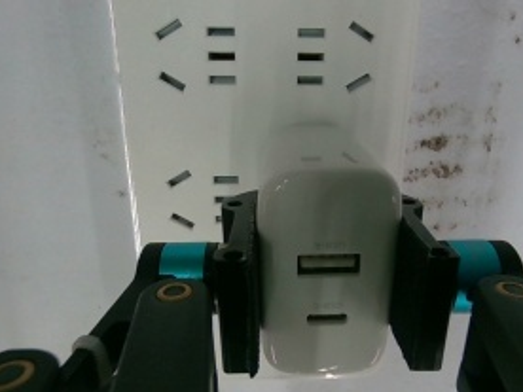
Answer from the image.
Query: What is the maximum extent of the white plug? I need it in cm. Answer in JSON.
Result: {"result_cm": 7}
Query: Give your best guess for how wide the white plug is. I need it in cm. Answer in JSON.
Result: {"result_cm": 3}
